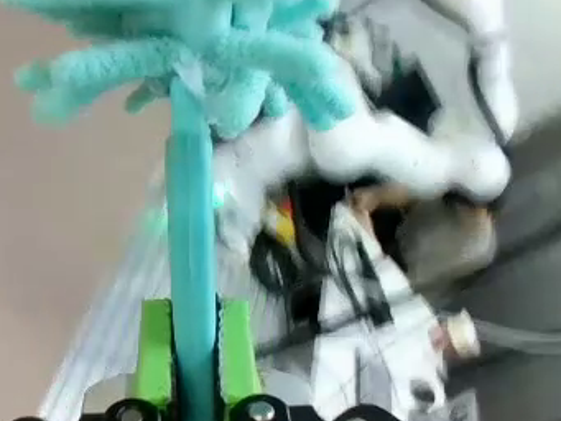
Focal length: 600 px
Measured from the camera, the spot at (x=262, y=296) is 127.5 centimetres away.
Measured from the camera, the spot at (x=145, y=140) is 94.0 centimetres away.
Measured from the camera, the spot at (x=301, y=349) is 119.5 centimetres away.
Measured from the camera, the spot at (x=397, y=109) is 250.3 centimetres away.
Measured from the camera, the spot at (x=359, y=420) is 10.5 centimetres away.
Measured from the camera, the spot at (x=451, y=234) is 227.1 centimetres away.
